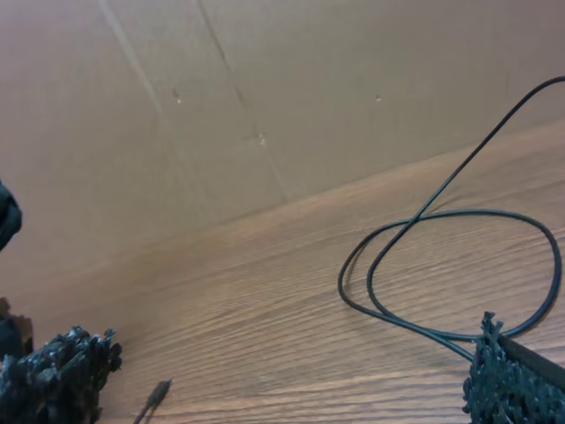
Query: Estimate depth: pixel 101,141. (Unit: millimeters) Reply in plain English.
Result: 668 millimeters, roughly.
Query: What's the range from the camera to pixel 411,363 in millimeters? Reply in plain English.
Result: The camera is 293 millimeters from pixel 411,363.
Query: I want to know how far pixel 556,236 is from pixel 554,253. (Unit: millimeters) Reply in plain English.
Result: Best guess: 27 millimeters.
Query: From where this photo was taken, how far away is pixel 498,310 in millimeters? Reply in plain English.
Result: Maybe 301 millimeters.
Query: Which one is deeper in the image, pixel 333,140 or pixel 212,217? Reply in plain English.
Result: Pixel 212,217 is further.
